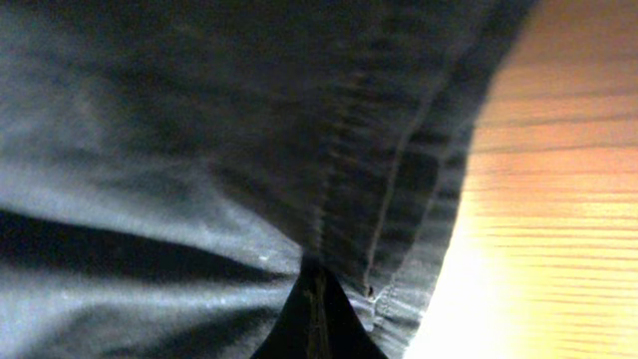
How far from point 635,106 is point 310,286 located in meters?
0.07

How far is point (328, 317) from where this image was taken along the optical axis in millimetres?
66

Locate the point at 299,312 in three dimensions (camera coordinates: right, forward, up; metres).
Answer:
(-0.003, 0.068, -0.028)

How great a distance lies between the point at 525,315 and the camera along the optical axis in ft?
0.32

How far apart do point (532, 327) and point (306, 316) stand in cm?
7.9

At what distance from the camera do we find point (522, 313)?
0.316ft

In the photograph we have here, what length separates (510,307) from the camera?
9.5 centimetres

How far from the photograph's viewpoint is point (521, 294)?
9.1 centimetres

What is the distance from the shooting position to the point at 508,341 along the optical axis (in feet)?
0.35

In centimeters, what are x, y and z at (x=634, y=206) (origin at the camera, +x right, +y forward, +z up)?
(6.8, 6.8, -0.6)

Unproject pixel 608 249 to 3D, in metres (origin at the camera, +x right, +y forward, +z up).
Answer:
(0.070, 0.076, -0.017)

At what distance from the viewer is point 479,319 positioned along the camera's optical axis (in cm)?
10.2

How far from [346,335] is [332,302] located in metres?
0.01

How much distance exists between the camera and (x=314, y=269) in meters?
0.09

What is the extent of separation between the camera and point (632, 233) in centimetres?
7.2
